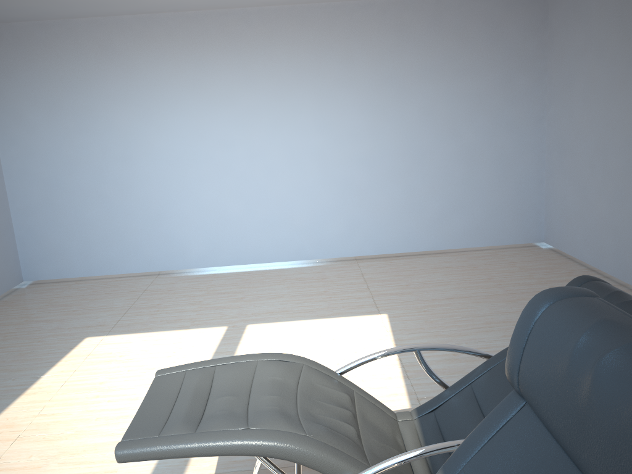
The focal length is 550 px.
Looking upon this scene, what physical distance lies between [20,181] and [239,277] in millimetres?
2754

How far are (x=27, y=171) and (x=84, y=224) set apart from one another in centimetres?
86

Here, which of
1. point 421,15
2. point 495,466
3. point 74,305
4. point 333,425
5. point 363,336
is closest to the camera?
point 495,466

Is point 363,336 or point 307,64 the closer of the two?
point 363,336

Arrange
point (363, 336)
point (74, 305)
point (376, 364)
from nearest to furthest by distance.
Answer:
point (376, 364), point (363, 336), point (74, 305)

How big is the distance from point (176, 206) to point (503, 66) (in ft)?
13.4

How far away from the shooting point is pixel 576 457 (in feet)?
3.74

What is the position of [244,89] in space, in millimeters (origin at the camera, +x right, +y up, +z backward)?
(-804, 1660, -6171)

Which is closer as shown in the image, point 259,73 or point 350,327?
point 350,327

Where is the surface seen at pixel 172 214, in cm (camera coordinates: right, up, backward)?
(-169, 26, -643)

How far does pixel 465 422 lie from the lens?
7.46 ft

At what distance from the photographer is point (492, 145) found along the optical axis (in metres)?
6.42

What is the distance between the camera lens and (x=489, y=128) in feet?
20.9

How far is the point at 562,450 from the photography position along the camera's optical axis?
1.21 metres

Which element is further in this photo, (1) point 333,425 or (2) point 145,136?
(2) point 145,136

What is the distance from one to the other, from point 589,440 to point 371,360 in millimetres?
1450

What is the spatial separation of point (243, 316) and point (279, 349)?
2.78ft

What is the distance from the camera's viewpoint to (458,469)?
4.63 ft

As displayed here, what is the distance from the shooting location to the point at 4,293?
6.09 meters

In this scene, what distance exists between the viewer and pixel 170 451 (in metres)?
1.78

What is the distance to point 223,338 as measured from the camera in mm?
4482

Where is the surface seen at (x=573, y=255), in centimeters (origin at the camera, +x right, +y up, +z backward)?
(281, -20, -598)

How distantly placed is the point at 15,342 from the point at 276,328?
2.26m
